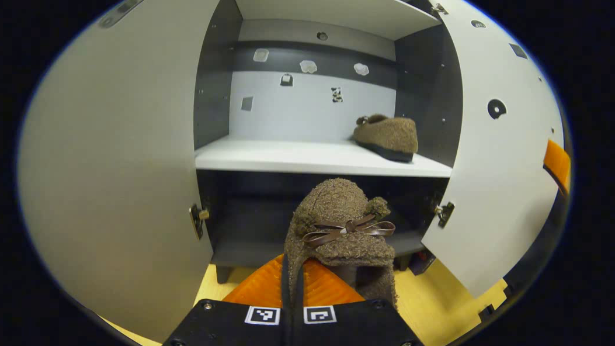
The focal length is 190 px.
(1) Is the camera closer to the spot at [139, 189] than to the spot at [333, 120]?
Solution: Yes.
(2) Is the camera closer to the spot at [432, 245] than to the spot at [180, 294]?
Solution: No.
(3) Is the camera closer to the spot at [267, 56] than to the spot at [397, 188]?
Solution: Yes.
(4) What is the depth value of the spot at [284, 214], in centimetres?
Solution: 44.0 centimetres.
